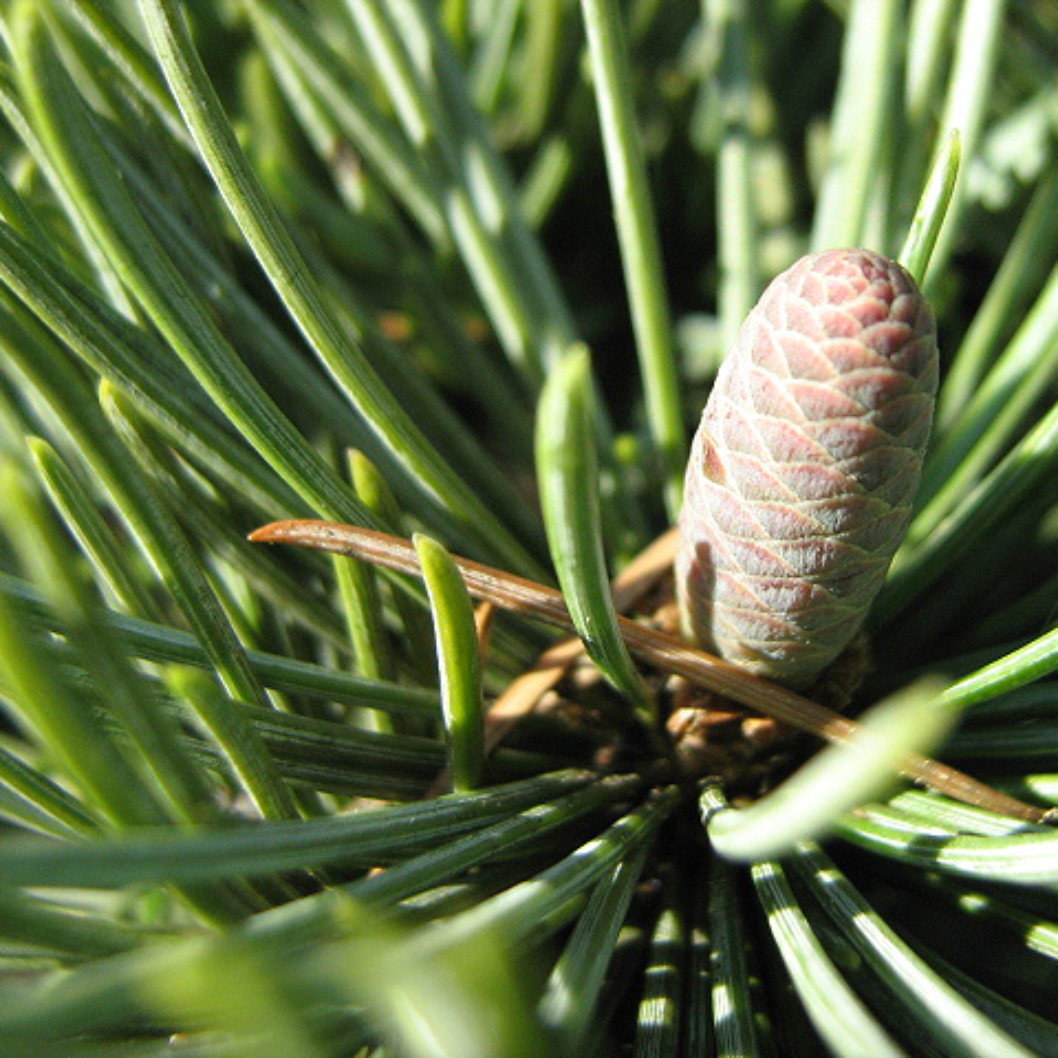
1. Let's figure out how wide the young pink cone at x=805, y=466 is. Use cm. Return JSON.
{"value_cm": 0.6}
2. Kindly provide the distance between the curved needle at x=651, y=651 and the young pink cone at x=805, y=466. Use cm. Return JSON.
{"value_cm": 0.9}
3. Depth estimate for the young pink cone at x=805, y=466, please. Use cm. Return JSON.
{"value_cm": 4.4}
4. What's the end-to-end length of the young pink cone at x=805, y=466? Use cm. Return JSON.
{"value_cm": 1.2}
